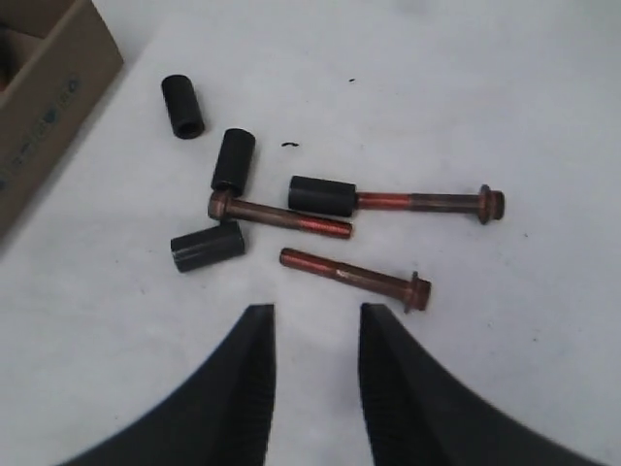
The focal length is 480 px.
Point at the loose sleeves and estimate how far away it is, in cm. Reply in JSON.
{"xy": [206, 246], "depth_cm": 23.0}
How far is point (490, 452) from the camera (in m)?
0.060
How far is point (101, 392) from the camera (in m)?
0.218
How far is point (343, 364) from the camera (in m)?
0.222
